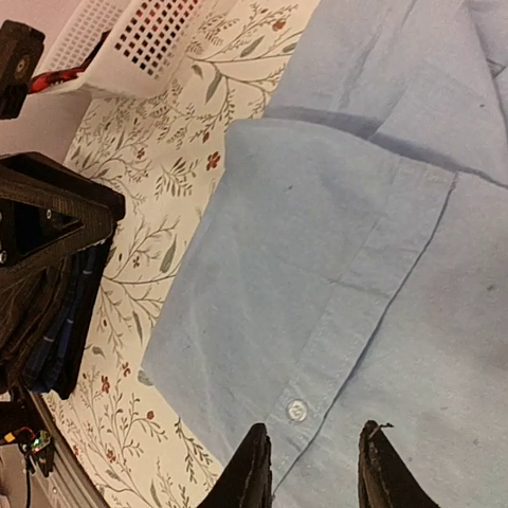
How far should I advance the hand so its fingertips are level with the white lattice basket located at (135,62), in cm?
Approximately 30.2 cm
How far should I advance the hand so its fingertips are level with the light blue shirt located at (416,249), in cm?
Approximately 9.6 cm
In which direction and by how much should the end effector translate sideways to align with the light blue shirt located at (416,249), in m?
Right 0.052 m
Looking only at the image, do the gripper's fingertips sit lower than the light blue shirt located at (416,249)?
Yes
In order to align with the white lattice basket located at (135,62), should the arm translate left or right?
Left
